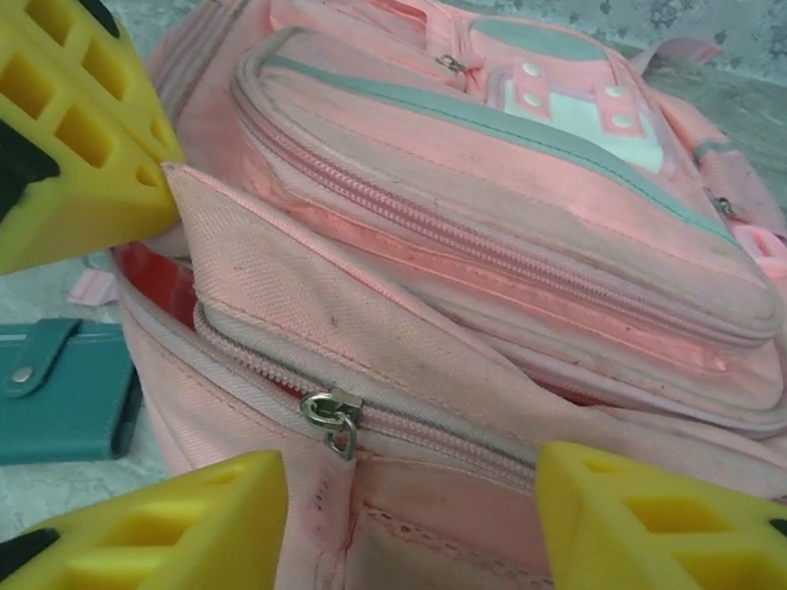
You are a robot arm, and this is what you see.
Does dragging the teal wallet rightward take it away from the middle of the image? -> no
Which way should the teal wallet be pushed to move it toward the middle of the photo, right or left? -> right
